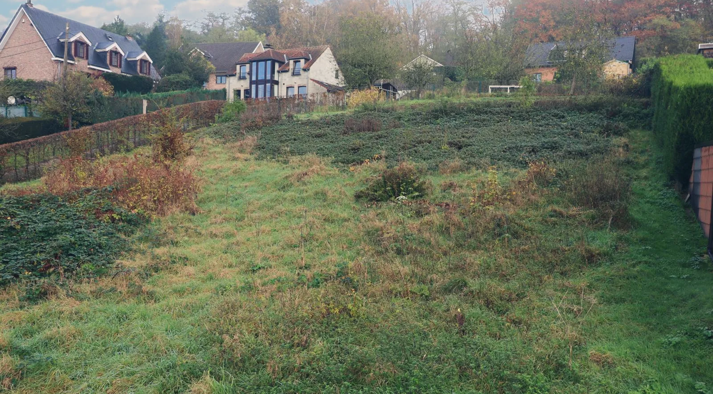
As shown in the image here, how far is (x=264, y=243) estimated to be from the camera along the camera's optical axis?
898 cm

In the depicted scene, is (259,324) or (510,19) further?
(510,19)

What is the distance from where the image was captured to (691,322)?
5.30 m

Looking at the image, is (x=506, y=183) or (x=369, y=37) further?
(x=369, y=37)

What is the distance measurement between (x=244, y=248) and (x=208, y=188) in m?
5.19

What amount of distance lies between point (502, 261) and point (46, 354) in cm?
595

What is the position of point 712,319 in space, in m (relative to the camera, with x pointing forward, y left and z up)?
(5.18, -3.76, -1.30)

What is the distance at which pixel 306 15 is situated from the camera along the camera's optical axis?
58375 mm

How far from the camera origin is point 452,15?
61500 mm

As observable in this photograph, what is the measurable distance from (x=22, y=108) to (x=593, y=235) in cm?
3042

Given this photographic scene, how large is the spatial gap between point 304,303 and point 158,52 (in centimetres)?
5020

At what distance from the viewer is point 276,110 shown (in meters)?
24.1

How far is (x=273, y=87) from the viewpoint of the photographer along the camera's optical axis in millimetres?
41625

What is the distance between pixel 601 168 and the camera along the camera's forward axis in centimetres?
1099

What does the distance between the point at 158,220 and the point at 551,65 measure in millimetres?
34066

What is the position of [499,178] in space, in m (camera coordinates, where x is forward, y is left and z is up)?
(11.70, -3.42, 0.44)

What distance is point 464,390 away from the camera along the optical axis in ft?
14.4

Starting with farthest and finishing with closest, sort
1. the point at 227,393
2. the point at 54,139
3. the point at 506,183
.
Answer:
the point at 54,139
the point at 506,183
the point at 227,393

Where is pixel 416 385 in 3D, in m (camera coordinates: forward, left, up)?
(4.46, -0.54, -1.71)

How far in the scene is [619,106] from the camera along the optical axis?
693 inches

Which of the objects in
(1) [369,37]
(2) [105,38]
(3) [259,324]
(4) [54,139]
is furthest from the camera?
(2) [105,38]

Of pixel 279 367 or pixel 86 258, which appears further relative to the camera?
pixel 86 258

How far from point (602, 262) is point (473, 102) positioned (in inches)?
558
